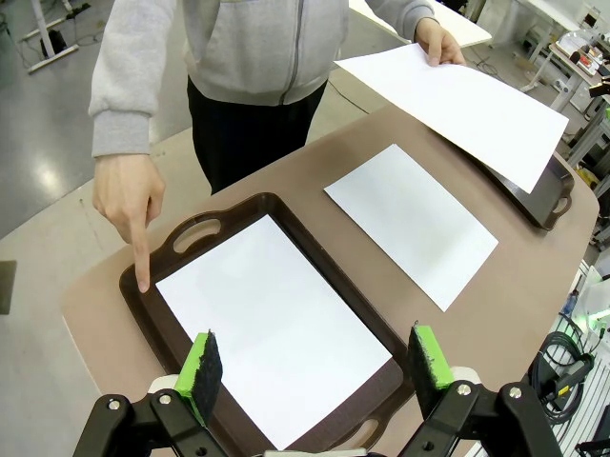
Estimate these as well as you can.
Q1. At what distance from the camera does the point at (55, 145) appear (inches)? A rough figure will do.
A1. approx. 65in

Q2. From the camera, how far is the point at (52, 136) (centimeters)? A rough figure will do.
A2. approx. 169cm

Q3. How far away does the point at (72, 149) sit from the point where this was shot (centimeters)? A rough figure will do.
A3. approx. 166cm

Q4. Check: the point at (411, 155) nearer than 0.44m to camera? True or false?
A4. false

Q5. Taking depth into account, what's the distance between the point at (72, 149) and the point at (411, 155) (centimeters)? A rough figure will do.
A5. approx. 189cm

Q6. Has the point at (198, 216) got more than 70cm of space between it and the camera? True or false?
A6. false

